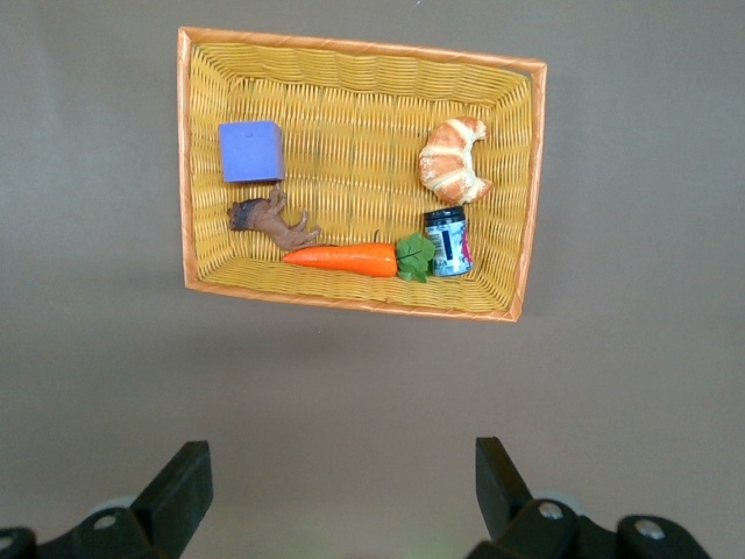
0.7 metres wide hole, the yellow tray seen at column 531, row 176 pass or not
yes
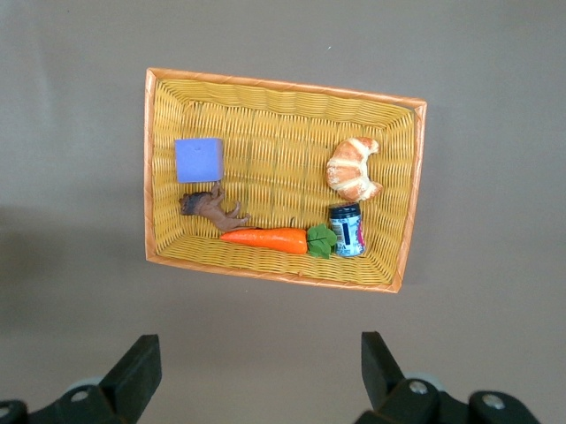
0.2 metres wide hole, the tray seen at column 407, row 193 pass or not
no
